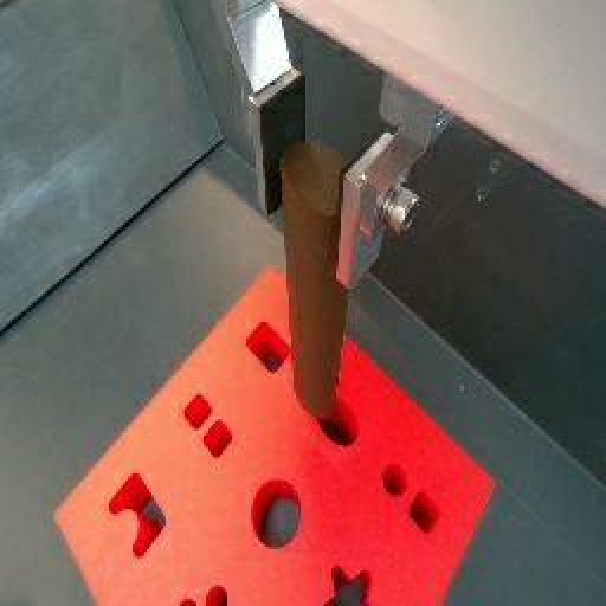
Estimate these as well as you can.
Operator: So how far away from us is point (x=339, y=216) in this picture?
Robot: About 136 millimetres
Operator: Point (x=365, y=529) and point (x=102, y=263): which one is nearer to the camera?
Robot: Point (x=365, y=529)
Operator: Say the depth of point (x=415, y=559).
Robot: About 247 millimetres
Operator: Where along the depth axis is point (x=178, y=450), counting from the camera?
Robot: About 283 millimetres
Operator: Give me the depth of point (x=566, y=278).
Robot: About 252 millimetres
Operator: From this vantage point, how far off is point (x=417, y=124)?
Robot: About 110 millimetres
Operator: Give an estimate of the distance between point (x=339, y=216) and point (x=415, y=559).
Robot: About 200 millimetres
